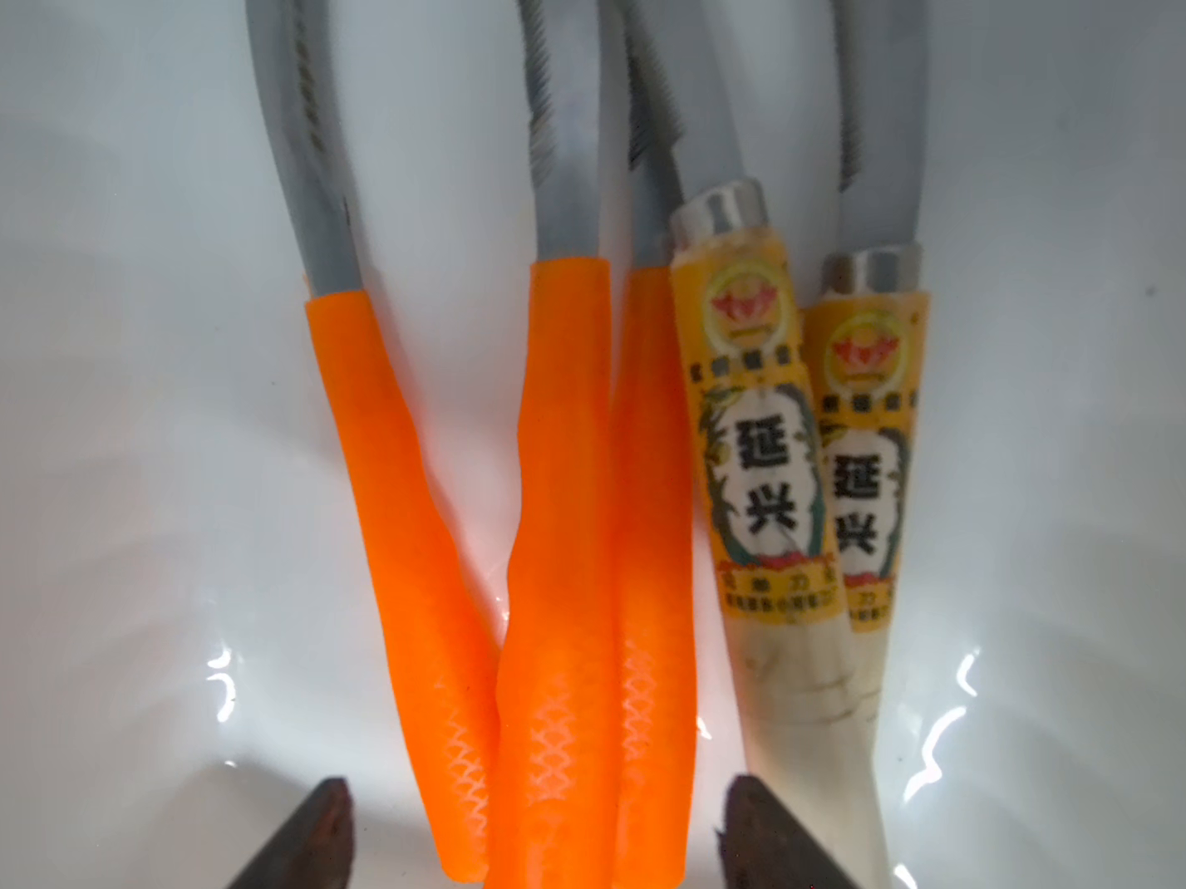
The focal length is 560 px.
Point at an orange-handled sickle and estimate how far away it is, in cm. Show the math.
Location: (434, 628)
Edge pixels: (357, 290), (486, 850)
Size in the image = sqrt((486 - 357)**2 + (850 - 290)**2) = 575 px
Actual size ~ 13.2 cm
Distance from the camera = focal length * actual size / size in the image = 560 * 13.2 / 575 = 12.9 cm
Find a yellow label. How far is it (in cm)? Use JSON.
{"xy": [739, 323], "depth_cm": 10.1}
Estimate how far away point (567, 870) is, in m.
0.13
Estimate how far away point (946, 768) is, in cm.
14.9
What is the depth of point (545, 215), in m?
0.11
